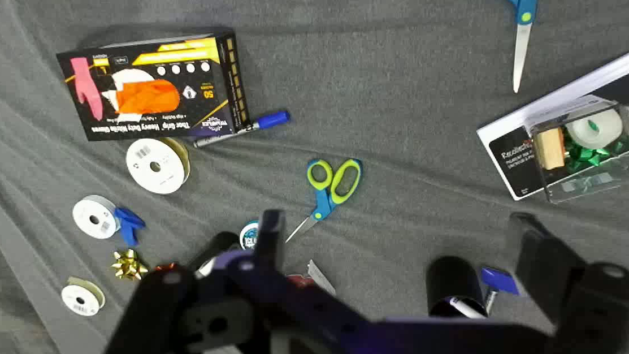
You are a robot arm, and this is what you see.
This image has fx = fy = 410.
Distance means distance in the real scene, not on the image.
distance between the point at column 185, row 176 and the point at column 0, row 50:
33.8 cm
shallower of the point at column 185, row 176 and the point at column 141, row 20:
The point at column 141, row 20
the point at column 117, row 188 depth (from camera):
74.2 cm
